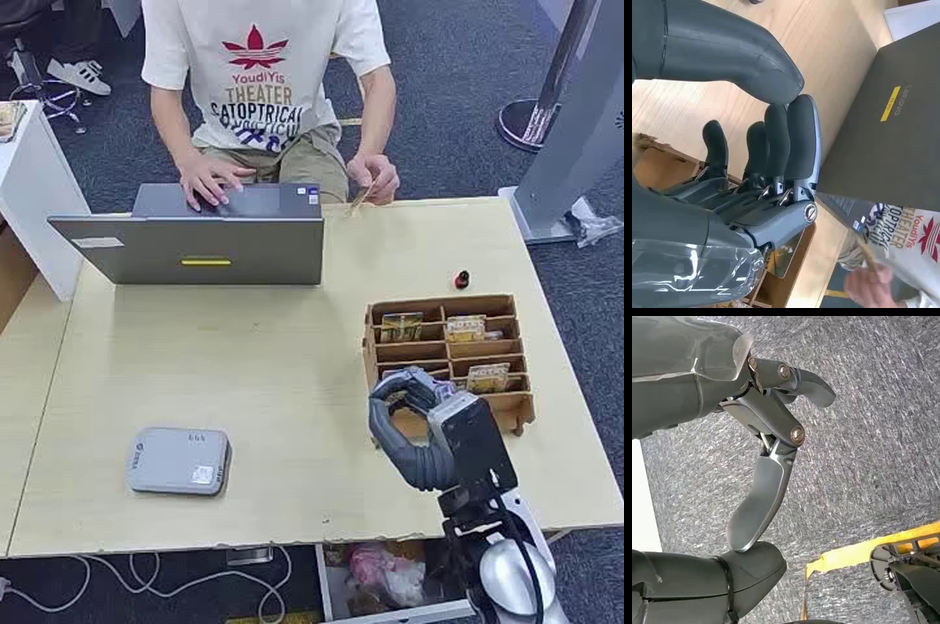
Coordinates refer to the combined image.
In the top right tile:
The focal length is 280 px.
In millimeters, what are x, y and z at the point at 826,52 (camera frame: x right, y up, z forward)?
(71, 176, 478)

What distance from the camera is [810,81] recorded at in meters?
0.461

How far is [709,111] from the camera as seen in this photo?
34.1 cm

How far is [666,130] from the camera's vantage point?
309 mm

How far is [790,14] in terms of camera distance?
406mm

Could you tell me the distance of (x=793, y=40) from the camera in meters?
0.418

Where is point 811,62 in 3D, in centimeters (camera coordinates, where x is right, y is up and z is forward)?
(4.2, 15.0, 45.4)

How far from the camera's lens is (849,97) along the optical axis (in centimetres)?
55.0

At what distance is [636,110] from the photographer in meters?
0.283

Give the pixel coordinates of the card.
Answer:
[866,256]

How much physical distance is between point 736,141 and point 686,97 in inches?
3.52

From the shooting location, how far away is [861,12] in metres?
0.531

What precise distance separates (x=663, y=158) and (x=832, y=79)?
32.9cm
